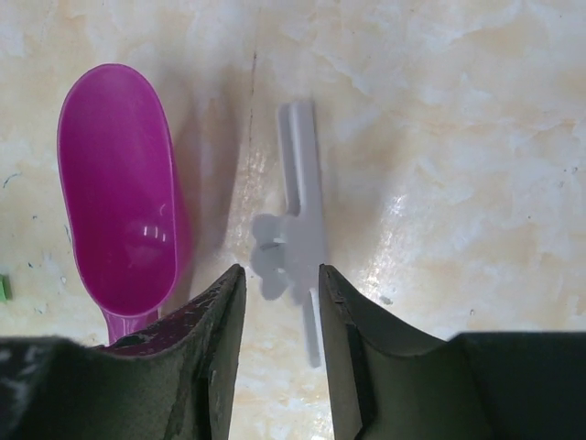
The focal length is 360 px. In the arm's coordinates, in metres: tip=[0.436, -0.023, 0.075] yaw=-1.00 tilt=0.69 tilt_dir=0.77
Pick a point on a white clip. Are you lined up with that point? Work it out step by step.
White clip: at (289, 252)
Spot straight below the gripper: (301, 239)
Error right in the image ≈ -0.007 m
Error up in the image ≈ -0.009 m
Image right, in the arm's axes = (cos(yaw), sin(yaw)) = (cos(-1.00), sin(-1.00)) = (0.540, -0.841)
Image up, in the arm's axes = (-sin(yaw), cos(yaw)) = (0.841, 0.540)
Move = error right · image right + error up · image up = -0.007 · (0.540, -0.841) + (-0.009) · (0.841, 0.540) = (-0.011, 0.001) m
Target = tip + move = (0.436, -0.023) + (-0.011, 0.001) = (0.425, -0.022) m
Distance to move = √((-0.011)² + 0.001²) = 0.011 m
Lined up (within 0.02 m)? 0.011 < 0.02, so yes
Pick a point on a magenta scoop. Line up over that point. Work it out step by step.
Magenta scoop: at (131, 234)
Spot straight below the gripper: (301, 239)
Error right in the image ≈ -0.093 m
Error up in the image ≈ 0.004 m
Image right, in the arm's axes = (cos(yaw), sin(yaw)) = (cos(-1.00), sin(-1.00)) = (0.540, -0.841)
Image up, in the arm's axes = (-sin(yaw), cos(yaw)) = (0.841, 0.540)
Move = error right · image right + error up · image up = -0.093 · (0.540, -0.841) + 0.004 · (0.841, 0.540) = (-0.047, 0.080) m
Target = tip + move = (0.436, -0.023) + (-0.047, 0.080) = (0.389, 0.057) m
Distance to move = √((-0.047)² + 0.080²) = 0.093 m
Already lined up (within 0.02 m)? 0.093 ≥ 0.02, so no
